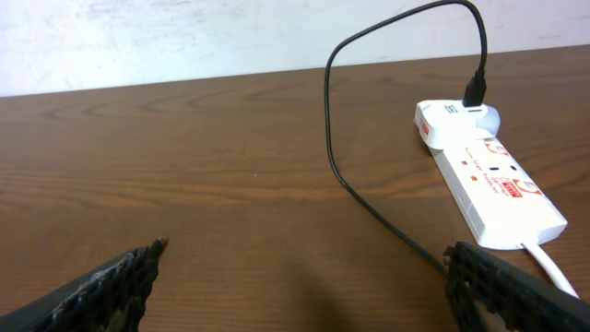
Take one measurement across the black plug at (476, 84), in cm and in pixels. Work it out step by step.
Real span ≈ 3.3 cm
Edge pixels: (471, 106), (480, 71)
Span in the image = √((480 − 471)² + (106 − 71)²) = 36 px
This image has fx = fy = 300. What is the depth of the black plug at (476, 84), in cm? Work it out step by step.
Depth = focal length × real span ÷ span in the image = 300 × 3.3 ÷ 36 = 27.5 cm
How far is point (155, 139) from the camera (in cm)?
44.1
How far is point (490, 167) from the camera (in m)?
0.266
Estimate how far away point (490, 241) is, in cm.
23.2
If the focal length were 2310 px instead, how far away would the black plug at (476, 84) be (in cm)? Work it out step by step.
Depth = focal length × real span ÷ span in the image = 2310 × 3.3 ÷ 36 = 211.8 cm
